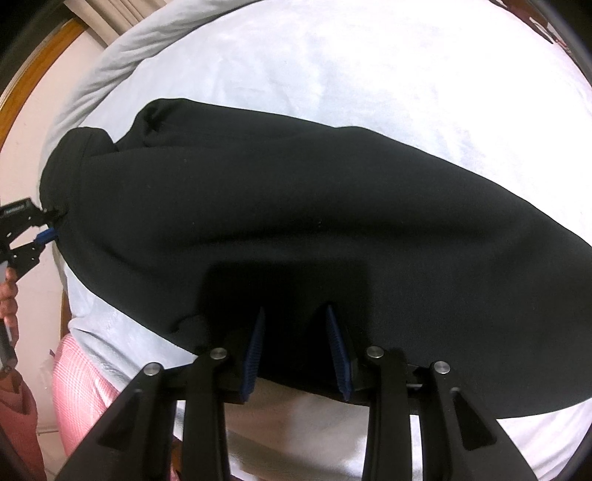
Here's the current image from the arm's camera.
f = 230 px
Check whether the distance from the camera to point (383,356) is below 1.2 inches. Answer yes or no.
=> no
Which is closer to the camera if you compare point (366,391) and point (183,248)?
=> point (366,391)
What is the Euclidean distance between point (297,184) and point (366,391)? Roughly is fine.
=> 4 inches
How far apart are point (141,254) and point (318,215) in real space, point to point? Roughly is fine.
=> 5 inches
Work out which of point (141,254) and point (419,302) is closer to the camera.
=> point (419,302)
